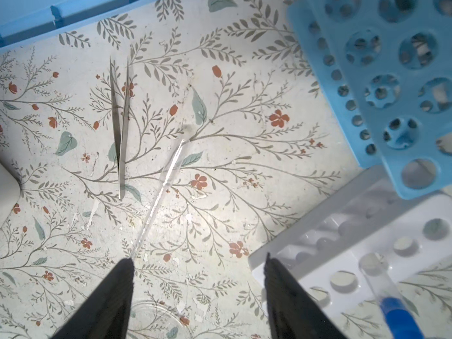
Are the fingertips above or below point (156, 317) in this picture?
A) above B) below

A

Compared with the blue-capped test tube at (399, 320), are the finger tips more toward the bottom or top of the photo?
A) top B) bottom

A

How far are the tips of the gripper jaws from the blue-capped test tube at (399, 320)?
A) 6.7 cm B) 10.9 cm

B

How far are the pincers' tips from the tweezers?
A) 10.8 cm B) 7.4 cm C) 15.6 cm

C

